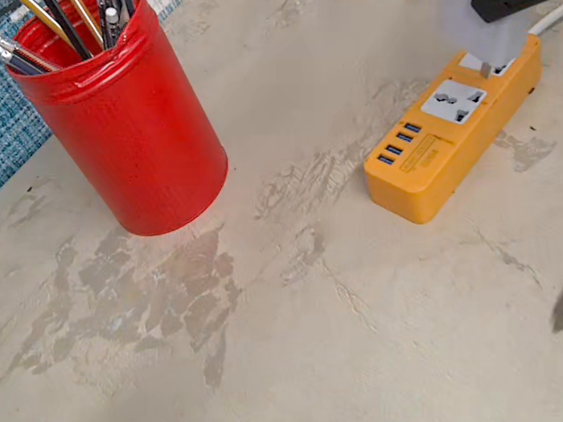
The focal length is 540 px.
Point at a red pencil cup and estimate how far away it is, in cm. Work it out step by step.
Location: (121, 111)
Endpoints: (65, 149), (184, 72)
Span in the image = sqrt((184 - 65)^2 + (149 - 72)^2) = 142 px
Real span: about 9.7 cm
Depth = focal length * real span / span in the image = 540 * 9.7 / 142 = 36.9 cm
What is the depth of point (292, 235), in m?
0.384
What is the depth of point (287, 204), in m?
0.406
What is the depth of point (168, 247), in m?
0.416
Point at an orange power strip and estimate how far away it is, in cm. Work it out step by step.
Location: (459, 114)
Endpoints: (423, 94), (489, 146)
Span in the image = sqrt((489 - 423)^2 + (146 - 94)^2) = 84 px
Real span: about 5.5 cm
Depth = focal length * real span / span in the image = 540 * 5.5 / 84 = 35.4 cm
